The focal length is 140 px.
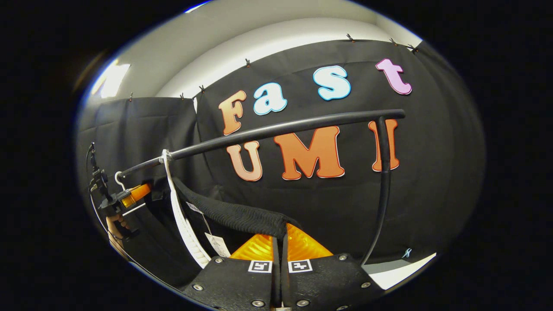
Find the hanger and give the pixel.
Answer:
(179, 216)

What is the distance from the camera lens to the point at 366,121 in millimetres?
190

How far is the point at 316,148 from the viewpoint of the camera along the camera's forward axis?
0.753m

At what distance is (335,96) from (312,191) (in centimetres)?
65.8

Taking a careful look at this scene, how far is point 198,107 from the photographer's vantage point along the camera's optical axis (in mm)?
1168

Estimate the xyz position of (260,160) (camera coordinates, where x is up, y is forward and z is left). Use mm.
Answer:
(-23, 928, 130)

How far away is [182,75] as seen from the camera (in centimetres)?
130.8

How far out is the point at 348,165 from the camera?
70.2 centimetres

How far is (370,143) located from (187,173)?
138.3 cm

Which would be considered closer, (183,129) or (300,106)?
(300,106)

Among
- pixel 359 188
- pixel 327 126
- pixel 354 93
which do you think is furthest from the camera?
pixel 359 188

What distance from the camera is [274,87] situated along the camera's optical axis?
0.794 metres

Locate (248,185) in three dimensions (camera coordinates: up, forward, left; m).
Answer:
(-0.249, 1.026, 0.241)

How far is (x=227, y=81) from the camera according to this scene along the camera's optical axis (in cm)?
95.8

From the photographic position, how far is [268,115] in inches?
33.44

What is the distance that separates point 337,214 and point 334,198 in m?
0.153

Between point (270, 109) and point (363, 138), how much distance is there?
59.4 centimetres

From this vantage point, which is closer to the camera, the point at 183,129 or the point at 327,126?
the point at 327,126
